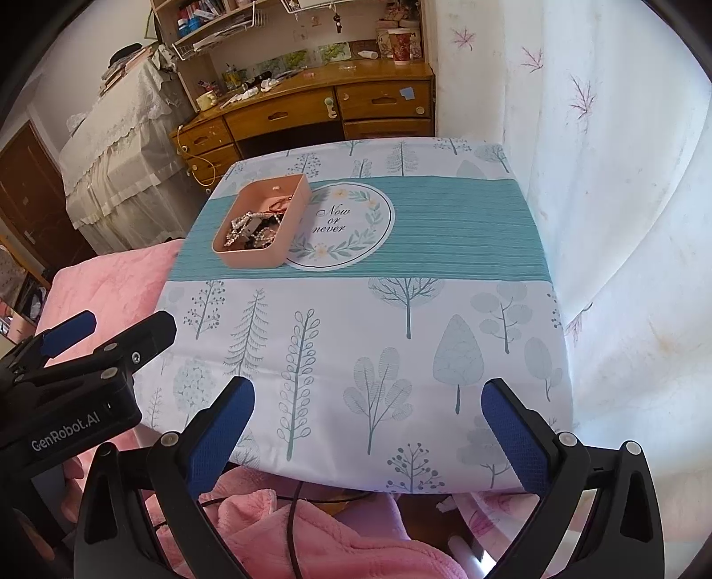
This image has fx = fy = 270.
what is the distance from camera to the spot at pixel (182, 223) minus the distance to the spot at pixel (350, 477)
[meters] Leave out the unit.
1.007
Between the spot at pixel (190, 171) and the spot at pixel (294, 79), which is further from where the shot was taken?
spot at pixel (190, 171)
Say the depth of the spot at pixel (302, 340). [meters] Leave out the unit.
0.340
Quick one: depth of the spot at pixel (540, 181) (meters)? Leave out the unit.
0.334
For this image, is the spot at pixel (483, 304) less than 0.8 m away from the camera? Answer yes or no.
Yes.
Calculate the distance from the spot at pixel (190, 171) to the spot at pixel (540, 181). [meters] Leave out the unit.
1.508
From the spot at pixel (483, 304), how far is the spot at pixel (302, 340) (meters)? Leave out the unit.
0.237
